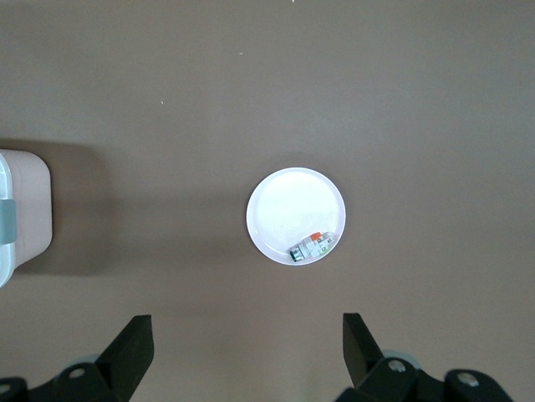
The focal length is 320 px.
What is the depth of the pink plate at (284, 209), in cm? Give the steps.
True span ≈ 18.6 cm
Edge pixels: (261, 251), (330, 181)
Span in the image = √((330 − 261)² + (251 − 181)²) = 98 px
Distance from the camera = focal length × true span / span in the image = 320 × 18.6 / 98 = 60.7 cm
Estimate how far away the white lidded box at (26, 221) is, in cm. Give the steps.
True span ≈ 18.7 cm
Edge pixels: (26, 152), (26, 261)
Span in the image = 261 − 152 = 109 px
Distance from the camera = focal length × true span / span in the image = 320 × 18.7 / 109 = 54.9 cm
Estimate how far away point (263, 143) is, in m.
0.600
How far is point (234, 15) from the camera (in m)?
0.567
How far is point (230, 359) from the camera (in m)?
0.662
